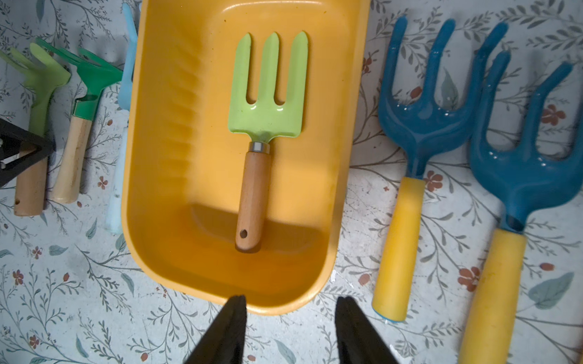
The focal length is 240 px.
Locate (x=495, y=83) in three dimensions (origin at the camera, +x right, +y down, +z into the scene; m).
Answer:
(0.155, -0.070, 0.175)

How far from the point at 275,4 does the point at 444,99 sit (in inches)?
6.74

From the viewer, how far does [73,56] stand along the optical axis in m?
0.253

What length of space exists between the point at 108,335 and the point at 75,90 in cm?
27.3

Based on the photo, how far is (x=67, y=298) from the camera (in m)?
0.293

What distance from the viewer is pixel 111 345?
277 millimetres

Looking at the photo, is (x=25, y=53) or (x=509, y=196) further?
(x=25, y=53)

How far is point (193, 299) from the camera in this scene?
250 millimetres

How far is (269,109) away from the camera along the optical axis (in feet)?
0.710

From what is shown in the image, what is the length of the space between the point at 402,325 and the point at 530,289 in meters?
0.097

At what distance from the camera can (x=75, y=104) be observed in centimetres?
26.0

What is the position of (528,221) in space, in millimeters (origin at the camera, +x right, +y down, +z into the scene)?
(180, 28, 177)

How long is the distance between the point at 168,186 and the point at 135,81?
0.085 meters

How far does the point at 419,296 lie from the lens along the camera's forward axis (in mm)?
197

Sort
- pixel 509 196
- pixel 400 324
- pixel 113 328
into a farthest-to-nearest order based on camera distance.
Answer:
1. pixel 113 328
2. pixel 400 324
3. pixel 509 196

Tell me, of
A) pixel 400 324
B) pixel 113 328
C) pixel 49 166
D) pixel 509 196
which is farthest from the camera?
pixel 49 166

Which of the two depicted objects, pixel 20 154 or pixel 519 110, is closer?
pixel 519 110

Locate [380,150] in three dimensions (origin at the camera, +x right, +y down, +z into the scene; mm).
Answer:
(77, -26, 202)

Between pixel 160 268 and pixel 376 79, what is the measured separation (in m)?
0.230

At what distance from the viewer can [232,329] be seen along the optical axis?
0.078m

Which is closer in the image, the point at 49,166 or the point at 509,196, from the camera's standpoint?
the point at 509,196

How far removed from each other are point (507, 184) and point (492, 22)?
0.389 feet

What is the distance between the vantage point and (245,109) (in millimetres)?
223
